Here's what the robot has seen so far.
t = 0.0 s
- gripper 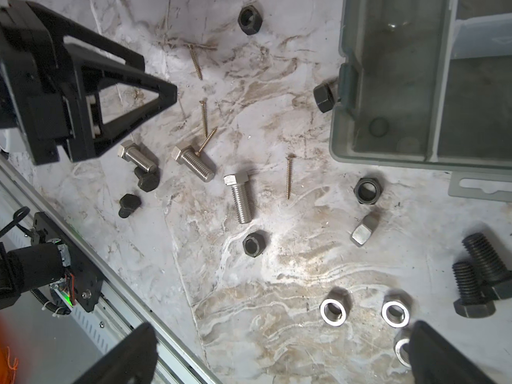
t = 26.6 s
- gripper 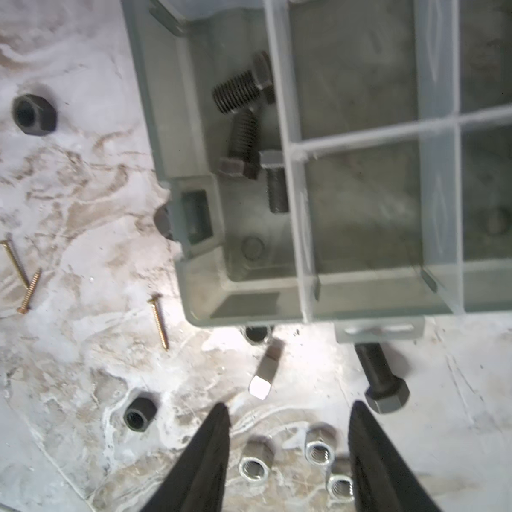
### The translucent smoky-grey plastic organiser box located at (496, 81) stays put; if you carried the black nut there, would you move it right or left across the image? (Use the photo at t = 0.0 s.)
right

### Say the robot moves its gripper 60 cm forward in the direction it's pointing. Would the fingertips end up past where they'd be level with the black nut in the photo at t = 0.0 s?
yep

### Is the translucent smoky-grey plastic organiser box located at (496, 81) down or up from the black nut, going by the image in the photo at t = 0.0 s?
down

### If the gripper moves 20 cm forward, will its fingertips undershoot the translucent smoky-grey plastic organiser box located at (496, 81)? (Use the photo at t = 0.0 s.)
nope

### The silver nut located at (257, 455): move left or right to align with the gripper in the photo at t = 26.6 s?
right

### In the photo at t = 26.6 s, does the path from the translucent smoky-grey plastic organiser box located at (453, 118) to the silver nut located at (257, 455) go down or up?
down

